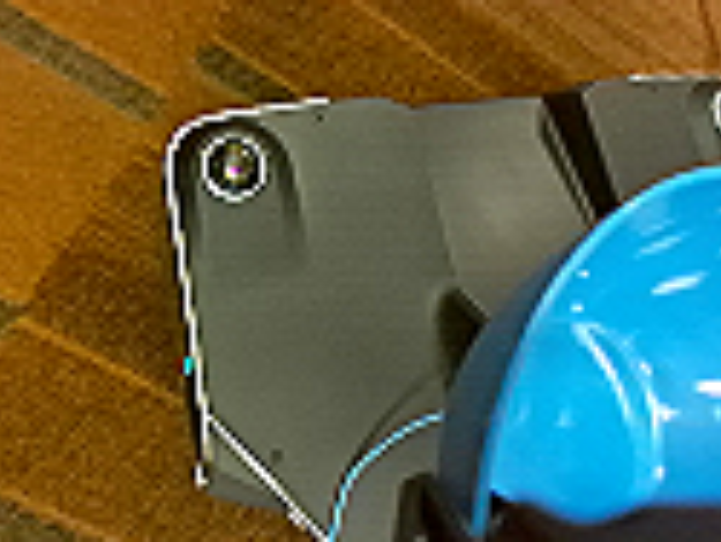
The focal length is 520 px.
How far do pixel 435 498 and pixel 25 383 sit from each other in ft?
2.115

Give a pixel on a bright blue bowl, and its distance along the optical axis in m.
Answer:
[677,360], 0.193 m

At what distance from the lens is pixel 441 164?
0.488 meters

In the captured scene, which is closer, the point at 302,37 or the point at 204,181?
the point at 204,181

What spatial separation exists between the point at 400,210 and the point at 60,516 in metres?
0.564

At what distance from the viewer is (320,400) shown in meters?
0.414

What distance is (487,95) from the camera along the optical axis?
85.3 cm

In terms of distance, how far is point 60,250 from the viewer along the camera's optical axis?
0.650 metres

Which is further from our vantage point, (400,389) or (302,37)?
(302,37)

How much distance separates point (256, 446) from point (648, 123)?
52.0 cm

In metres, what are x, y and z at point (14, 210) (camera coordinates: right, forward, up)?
(-0.430, 0.642, 0.075)

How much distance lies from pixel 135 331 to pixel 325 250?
35.5 centimetres

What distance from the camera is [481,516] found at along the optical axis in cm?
15.5

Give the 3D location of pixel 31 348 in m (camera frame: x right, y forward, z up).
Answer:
(-0.405, 0.637, -0.096)

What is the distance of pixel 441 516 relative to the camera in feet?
0.498

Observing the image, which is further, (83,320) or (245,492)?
(83,320)

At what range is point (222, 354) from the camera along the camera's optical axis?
1.331ft

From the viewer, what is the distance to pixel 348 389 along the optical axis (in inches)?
16.55
